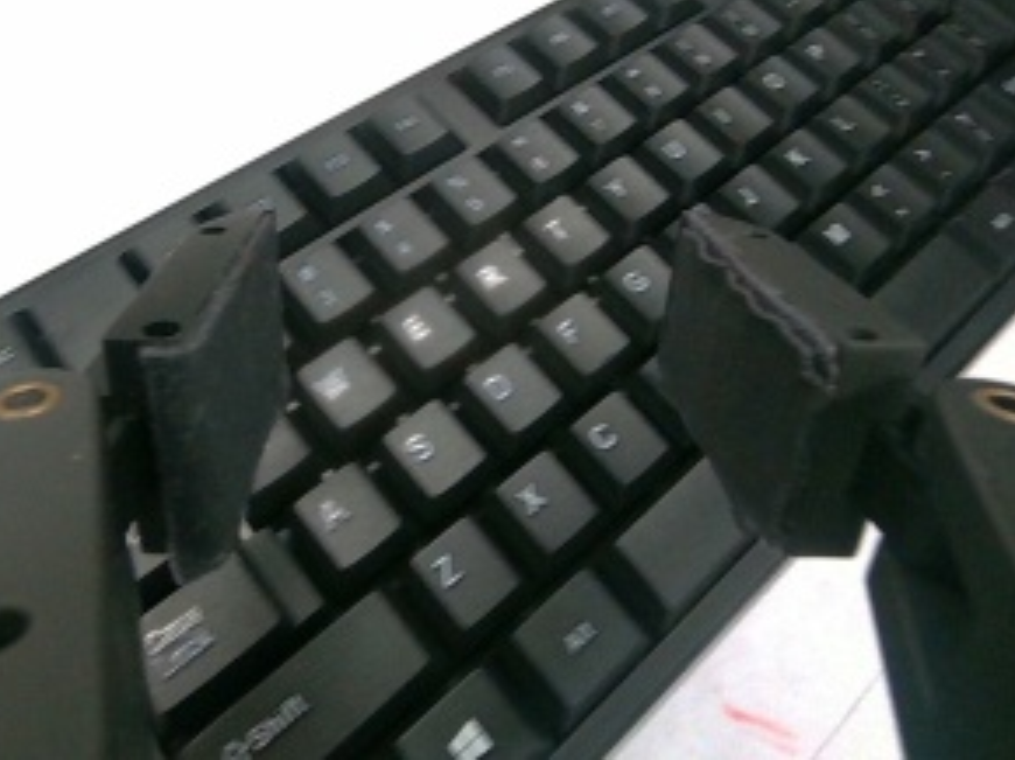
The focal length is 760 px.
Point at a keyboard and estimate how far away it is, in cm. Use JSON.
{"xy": [880, 85], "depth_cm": 18.7}
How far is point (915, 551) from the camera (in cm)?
6.9
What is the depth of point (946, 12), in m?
0.21
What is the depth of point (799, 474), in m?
0.08
